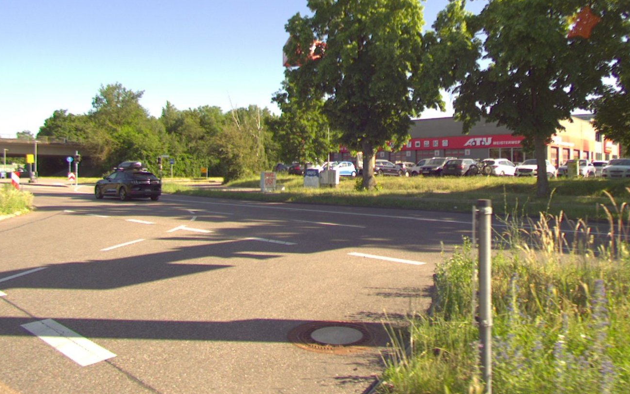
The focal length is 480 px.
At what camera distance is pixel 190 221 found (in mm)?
15049

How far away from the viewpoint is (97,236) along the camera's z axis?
11227 mm

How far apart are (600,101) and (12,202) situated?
2760cm

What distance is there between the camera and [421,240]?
10.9 m

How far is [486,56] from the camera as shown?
18.9m

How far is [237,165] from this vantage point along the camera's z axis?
49.1 meters

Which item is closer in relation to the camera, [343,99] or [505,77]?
[505,77]

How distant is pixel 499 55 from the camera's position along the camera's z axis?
61.5ft

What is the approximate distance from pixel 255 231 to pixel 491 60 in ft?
43.0

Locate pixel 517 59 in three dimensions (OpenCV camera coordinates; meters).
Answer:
(7.84, -5.15, 17.86)

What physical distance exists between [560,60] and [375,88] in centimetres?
855

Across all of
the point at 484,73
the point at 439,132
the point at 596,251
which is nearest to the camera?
the point at 596,251

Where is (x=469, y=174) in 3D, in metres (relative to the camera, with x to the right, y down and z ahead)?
(11.09, -1.55, 33.82)

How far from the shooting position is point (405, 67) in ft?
80.9

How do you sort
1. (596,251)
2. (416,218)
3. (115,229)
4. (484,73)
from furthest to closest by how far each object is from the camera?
1. (484,73)
2. (416,218)
3. (115,229)
4. (596,251)

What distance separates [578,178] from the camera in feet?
93.1

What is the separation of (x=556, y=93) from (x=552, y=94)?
54 centimetres

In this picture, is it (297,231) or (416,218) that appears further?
(416,218)

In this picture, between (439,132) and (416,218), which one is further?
(439,132)

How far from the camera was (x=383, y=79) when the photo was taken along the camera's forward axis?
2339 centimetres

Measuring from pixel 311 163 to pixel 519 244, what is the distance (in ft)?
99.3

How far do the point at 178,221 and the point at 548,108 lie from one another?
16.0 metres

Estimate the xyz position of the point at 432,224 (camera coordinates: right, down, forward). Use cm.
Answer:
(360, 81, 1456)
